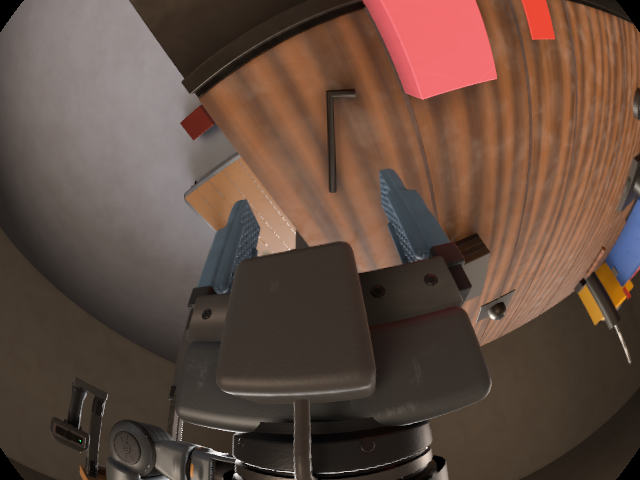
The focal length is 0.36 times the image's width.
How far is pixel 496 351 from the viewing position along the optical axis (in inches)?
113.97

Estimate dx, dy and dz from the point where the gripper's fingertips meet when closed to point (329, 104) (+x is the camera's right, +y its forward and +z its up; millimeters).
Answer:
(13, 49, 110)

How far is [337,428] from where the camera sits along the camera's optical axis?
0.04m

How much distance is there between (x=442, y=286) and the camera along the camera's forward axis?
64 mm

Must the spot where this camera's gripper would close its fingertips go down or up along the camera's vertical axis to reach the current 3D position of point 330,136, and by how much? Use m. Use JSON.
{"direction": "up", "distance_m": 0.084}

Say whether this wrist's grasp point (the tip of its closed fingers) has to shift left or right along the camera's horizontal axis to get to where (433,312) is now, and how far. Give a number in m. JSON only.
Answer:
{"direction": "right", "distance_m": 0.036}

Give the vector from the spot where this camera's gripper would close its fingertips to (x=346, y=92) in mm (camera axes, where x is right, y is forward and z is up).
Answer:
(30, 41, 120)

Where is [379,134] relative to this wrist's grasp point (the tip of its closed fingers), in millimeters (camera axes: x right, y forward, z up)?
(71, 82, 93)

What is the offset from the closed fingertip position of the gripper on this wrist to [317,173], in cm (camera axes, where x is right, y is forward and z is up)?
(0.0, 11.5, 5.3)

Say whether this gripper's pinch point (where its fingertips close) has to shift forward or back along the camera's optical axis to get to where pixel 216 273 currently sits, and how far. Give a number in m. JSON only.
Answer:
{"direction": "back", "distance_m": 0.052}

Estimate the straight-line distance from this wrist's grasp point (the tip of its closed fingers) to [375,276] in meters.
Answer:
0.10

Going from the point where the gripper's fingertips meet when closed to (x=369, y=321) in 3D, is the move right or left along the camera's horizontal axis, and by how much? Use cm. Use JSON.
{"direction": "right", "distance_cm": 1.7}

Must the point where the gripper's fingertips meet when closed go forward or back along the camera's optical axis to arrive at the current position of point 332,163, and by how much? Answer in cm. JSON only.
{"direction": "forward", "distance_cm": 9.6}

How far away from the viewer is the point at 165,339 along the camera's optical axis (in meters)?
2.60

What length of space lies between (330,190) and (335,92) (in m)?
0.12

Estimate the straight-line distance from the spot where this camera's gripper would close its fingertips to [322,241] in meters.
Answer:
0.20

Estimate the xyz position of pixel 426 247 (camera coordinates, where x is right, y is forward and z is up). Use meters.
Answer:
(0.044, 0.089, -0.003)

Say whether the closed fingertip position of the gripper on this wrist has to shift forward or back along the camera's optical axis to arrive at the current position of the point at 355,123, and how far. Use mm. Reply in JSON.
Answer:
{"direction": "forward", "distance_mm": 73}

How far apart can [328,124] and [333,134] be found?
0.041 ft
